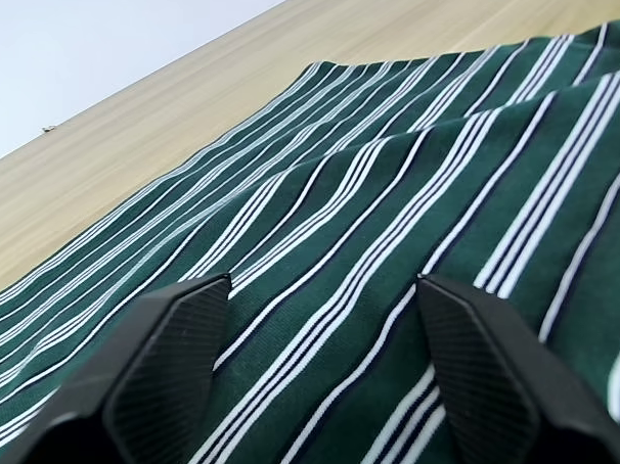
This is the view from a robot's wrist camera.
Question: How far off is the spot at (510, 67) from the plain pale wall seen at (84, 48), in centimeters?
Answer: roughly 63 cm

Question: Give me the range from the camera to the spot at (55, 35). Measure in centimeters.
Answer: Depth: 50 cm.

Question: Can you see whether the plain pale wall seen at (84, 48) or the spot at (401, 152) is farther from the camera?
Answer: the plain pale wall seen at (84, 48)

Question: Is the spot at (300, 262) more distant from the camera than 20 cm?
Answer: No

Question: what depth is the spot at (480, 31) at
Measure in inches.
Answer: Estimated at 9 in.

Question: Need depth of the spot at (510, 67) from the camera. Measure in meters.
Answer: Around 0.17 m.

